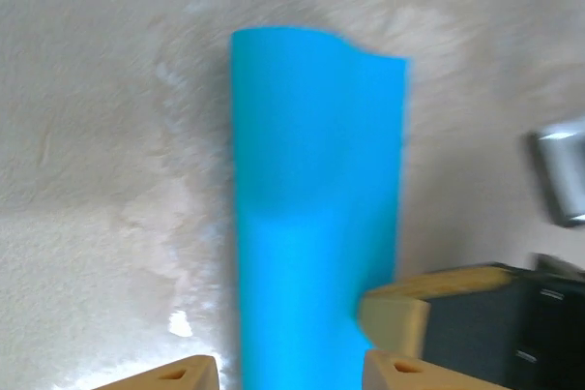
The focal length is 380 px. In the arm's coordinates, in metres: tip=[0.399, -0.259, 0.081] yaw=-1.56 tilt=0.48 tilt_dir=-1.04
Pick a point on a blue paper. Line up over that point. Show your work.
Blue paper: pixel (318, 102)
Spot straight below the gripper: (219, 281)
Gap right in the image ≈ 0.031 m
Gap up in the image ≈ 0.068 m
Image right, in the arm's axes = (cos(yaw), sin(yaw)) = (cos(-1.56), sin(-1.56)) = (0.011, -1.000)
Image up, in the arm's axes = (-sin(yaw), cos(yaw)) = (1.000, 0.011)
Move = gap right × image right + gap up × image up = 0.031 × (0.011, -1.000) + 0.068 × (1.000, 0.011) = (0.068, -0.030) m
Target = tip + move = (0.399, -0.259) + (0.068, -0.030) = (0.467, -0.289) m
Distance to move = √(0.068² + (-0.030)²) = 0.074 m
Lined up to begin with (within 0.02 m)? 0.074 ≥ 0.02, so no
